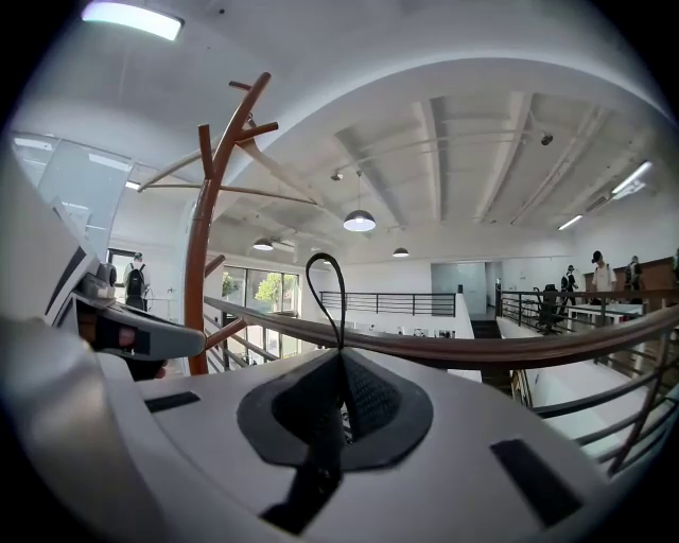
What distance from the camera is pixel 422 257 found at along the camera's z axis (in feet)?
17.393

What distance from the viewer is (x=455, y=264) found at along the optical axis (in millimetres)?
4992

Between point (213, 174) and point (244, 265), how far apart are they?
5.331m

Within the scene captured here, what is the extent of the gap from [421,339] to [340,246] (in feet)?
21.367

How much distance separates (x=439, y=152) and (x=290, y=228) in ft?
15.429

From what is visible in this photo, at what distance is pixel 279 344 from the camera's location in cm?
599.0

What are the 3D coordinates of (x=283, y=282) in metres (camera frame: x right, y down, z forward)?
(-2.400, 0.541, 6.400)

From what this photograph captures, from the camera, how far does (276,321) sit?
2.373 ft

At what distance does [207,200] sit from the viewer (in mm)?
205

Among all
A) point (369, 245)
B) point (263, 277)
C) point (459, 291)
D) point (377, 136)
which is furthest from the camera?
point (369, 245)

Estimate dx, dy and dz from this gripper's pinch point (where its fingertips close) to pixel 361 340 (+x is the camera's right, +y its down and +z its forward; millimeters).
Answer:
(69, 174, 375)

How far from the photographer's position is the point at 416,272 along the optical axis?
549.9 cm

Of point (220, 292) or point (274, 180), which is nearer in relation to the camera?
point (274, 180)

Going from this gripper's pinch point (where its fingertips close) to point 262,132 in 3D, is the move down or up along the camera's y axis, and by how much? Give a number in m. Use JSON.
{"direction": "up", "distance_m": 0.338}

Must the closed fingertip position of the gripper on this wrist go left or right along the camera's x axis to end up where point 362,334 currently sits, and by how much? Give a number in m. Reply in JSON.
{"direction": "right", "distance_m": 0.073}

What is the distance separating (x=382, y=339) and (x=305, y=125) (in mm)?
1242

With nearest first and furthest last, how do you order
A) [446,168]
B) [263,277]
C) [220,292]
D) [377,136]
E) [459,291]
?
[377,136], [446,168], [220,292], [459,291], [263,277]

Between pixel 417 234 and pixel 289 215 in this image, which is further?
pixel 417 234

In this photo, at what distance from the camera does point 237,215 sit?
4.123m

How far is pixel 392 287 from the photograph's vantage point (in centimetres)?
583.9

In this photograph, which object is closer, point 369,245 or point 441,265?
point 441,265

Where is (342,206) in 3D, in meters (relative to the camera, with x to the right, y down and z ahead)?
(0.010, -1.788, 4.337)

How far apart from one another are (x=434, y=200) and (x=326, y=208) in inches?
119.87

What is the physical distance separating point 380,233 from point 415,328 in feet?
12.117

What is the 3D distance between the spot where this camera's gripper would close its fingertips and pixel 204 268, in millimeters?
239

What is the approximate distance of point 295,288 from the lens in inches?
271.53

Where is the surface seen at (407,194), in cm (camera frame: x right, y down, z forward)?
(172.8, -196.4, 379.6)
